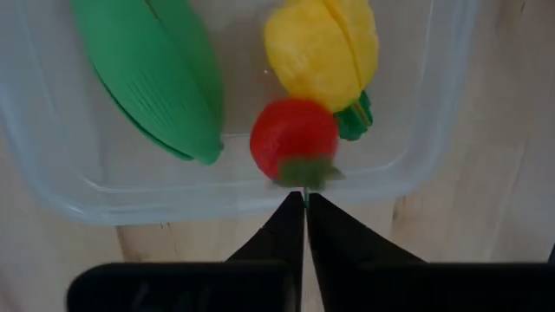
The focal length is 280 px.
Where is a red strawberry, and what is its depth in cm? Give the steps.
Position in the image: (296, 131)
Opposite edges: (250, 144), (336, 144)
Apparent span = 336 - 250 = 86 px
Real span: about 3.6 cm
Depth = focal length * real span / apparent span = 280 * 3.6 / 86 = 11.7 cm
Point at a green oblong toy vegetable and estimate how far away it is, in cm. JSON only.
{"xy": [143, 35], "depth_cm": 10.2}
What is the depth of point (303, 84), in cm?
11.6
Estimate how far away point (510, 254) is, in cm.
23.3
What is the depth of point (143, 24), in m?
0.100
